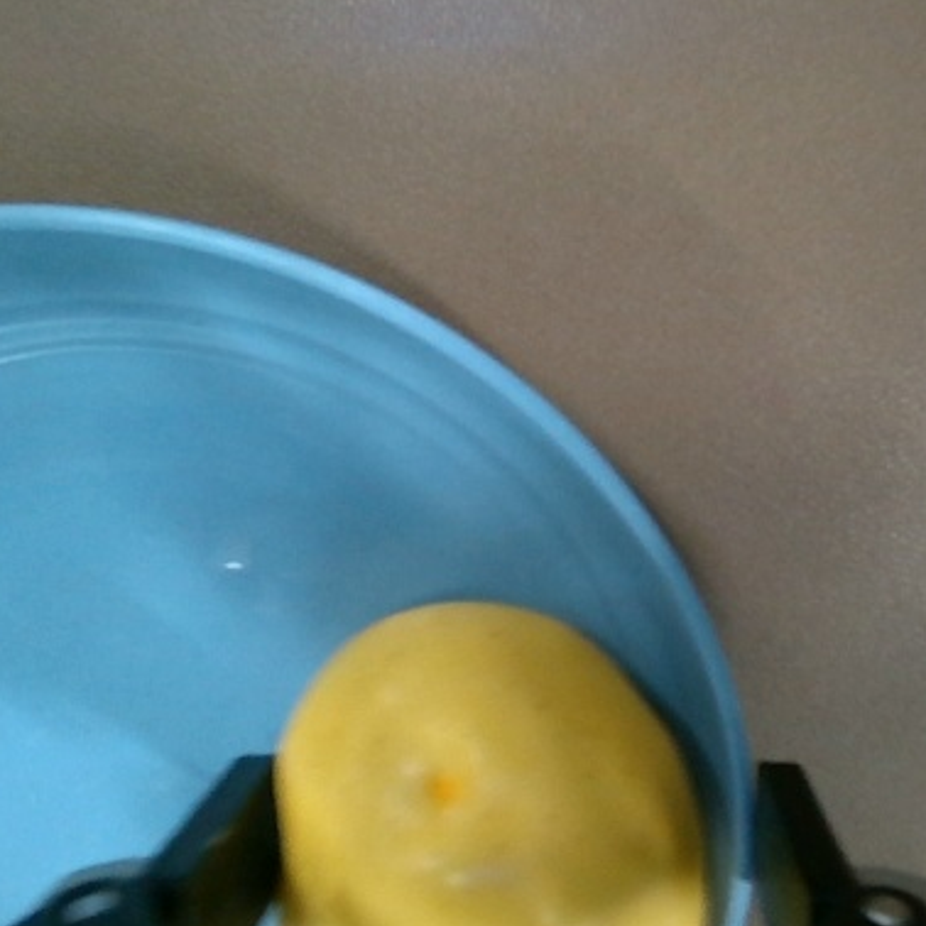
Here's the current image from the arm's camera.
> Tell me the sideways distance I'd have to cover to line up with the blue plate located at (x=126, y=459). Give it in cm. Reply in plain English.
The lateral shift required before the jaws line up with the blue plate located at (x=126, y=459) is 6.4 centimetres to the left.
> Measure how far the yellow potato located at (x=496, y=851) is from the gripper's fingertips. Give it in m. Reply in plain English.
Straight-line range from the fingertips to the yellow potato located at (x=496, y=851): 0.047 metres.
